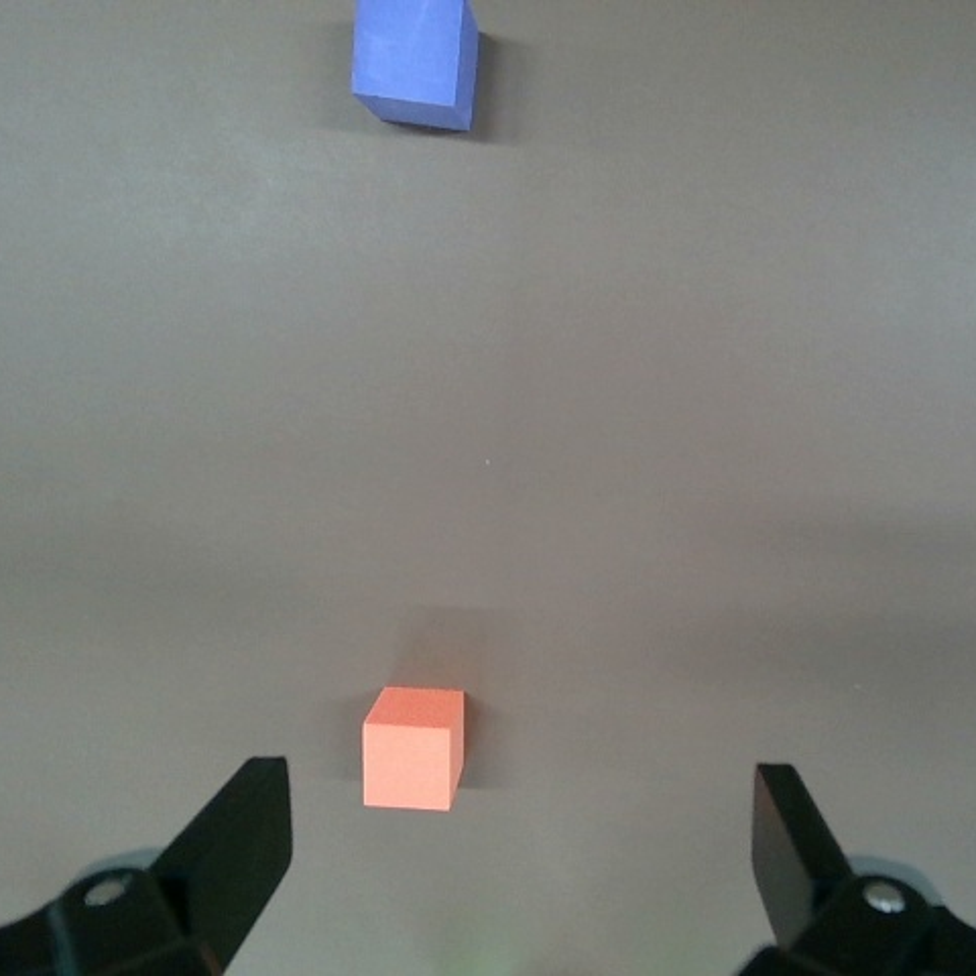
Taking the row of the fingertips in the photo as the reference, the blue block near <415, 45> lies above it.
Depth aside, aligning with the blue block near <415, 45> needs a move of 7.8 cm left and 27.5 cm up.
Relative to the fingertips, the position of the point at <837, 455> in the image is higher.
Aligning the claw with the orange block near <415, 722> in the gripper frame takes 9.8 cm left and 14.1 cm down.
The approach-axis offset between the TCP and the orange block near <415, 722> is 36.0 cm.
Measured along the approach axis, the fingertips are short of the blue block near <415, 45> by 30.7 cm.
